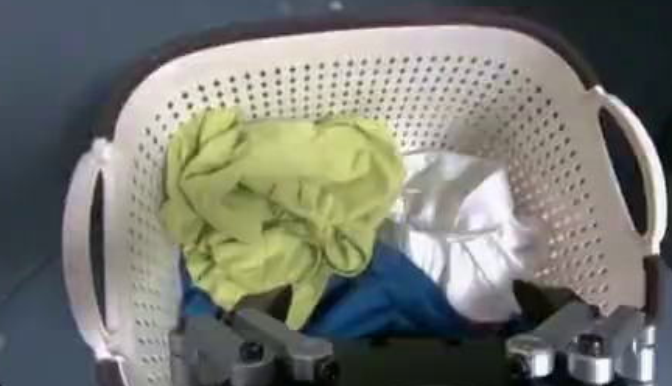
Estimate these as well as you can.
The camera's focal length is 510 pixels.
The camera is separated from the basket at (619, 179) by 39.5 centimetres.
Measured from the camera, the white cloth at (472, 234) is 47.5 centimetres away.
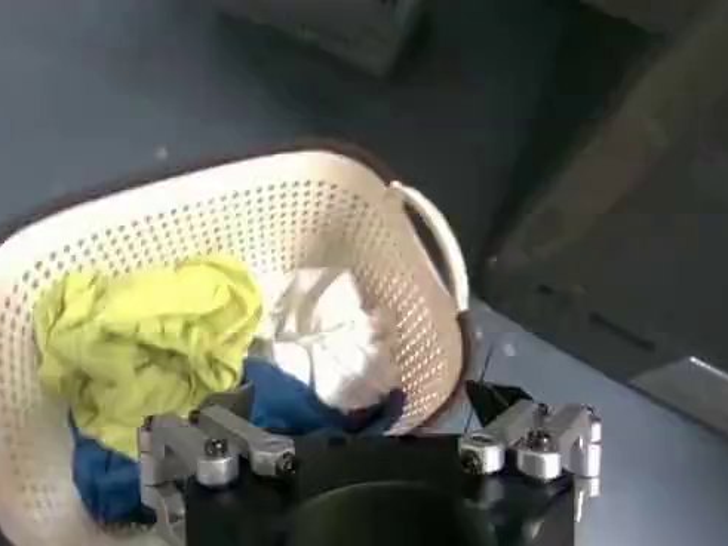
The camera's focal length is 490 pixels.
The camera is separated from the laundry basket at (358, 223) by 52.8 centimetres.
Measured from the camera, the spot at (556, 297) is 58.4 centimetres away.
